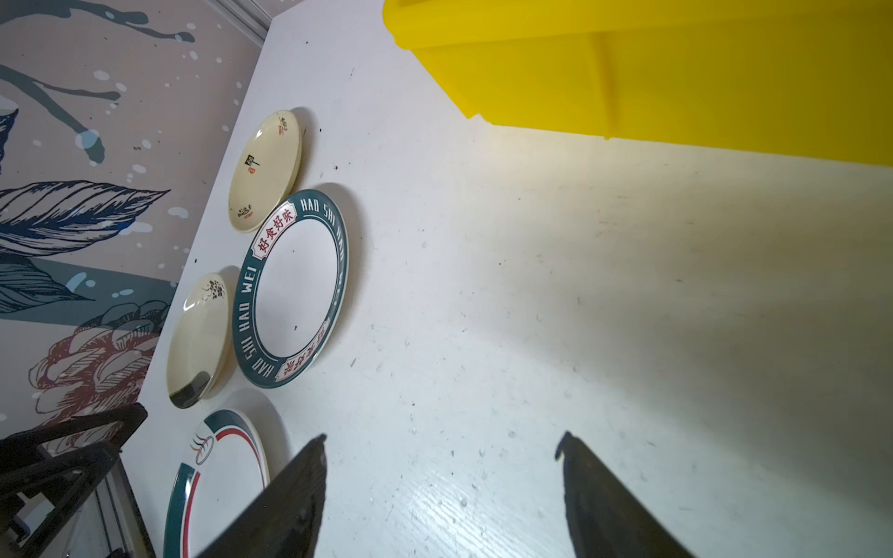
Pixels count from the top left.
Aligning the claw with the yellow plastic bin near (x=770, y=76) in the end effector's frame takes 4.3 inches to the right and 3.8 inches up.
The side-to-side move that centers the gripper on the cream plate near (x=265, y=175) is 9.3 inches to the left.
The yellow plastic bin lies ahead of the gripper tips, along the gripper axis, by 2.4 inches.
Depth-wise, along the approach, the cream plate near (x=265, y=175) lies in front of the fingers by 14.1 inches.
